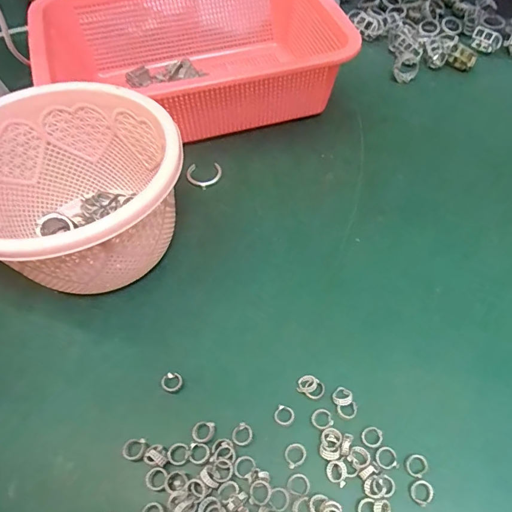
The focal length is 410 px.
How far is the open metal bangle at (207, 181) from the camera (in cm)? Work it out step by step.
Endpoints: (185, 175), (222, 175)
Physical span ~ 3.3 cm
Span in the image = 222 - 185 = 37 px
Distance from the camera = focal length * physical span / span in the image = 410 * 3.3 / 37 = 36.6 cm
